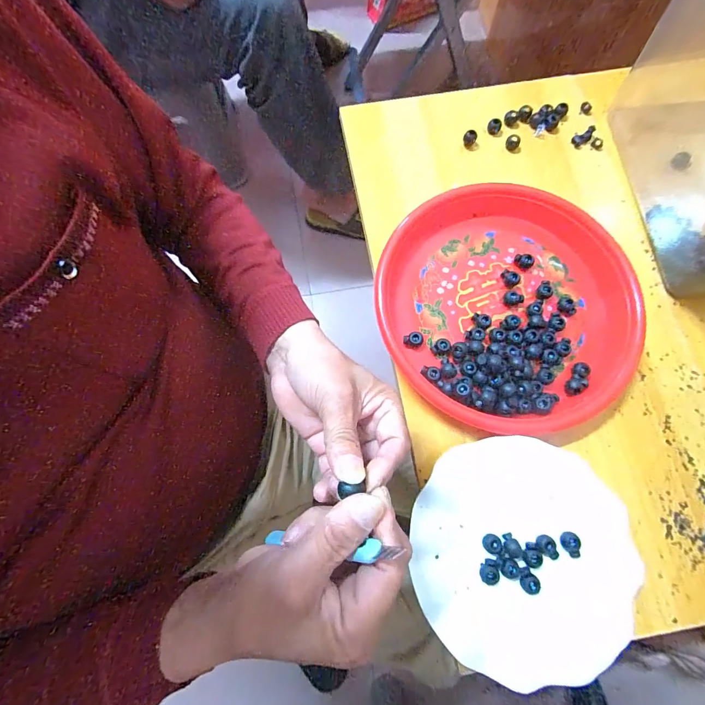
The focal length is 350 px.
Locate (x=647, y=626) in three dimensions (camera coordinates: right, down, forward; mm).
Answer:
(249, 232, 299)

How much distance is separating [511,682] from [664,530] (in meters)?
0.191

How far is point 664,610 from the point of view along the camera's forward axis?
0.984 feet

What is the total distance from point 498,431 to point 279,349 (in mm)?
205

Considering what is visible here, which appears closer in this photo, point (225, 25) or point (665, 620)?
point (665, 620)

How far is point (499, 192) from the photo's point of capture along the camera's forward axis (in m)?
0.378

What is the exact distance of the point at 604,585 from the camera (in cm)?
29.1

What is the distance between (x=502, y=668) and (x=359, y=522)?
20.7 cm

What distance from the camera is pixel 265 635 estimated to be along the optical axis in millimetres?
177

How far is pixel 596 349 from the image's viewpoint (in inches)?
13.75

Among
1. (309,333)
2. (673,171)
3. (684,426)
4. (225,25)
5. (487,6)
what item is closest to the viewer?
(309,333)

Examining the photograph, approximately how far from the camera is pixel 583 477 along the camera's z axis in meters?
0.308

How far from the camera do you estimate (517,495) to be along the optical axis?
31.8 centimetres

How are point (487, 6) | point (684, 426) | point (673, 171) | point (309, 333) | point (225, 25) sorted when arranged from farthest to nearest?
1. point (487, 6)
2. point (225, 25)
3. point (673, 171)
4. point (684, 426)
5. point (309, 333)

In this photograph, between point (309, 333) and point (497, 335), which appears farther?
point (497, 335)

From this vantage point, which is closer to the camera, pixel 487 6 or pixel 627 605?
pixel 627 605

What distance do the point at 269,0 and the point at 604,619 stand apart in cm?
80.5

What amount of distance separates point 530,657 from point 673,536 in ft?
0.558

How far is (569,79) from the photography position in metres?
0.443

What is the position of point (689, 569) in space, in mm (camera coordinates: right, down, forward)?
(294, 190, 310)

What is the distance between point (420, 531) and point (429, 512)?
0.059ft

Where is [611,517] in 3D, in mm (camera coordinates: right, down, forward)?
(218, 140, 299)

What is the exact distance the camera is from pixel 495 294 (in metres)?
0.368
